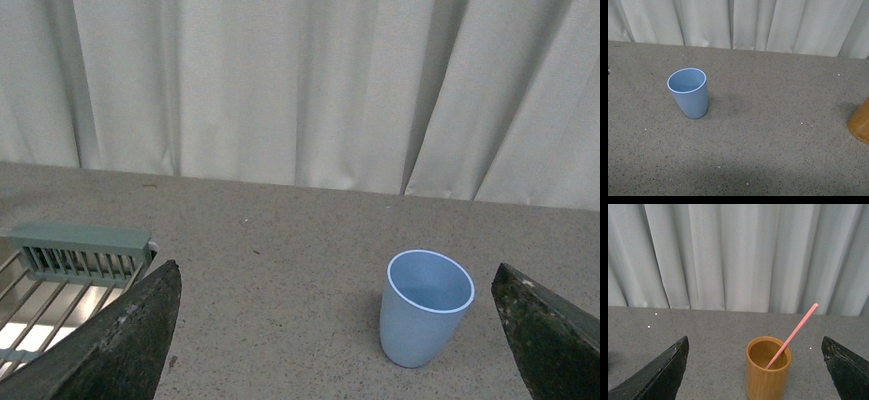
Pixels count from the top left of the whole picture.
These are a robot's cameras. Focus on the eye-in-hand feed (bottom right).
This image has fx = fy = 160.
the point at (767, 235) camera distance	49.3 cm
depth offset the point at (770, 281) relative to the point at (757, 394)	28.6 cm
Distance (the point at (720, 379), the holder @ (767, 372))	16.9 cm
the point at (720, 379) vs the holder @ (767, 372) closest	The holder @ (767, 372)
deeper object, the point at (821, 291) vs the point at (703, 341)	The point at (821, 291)
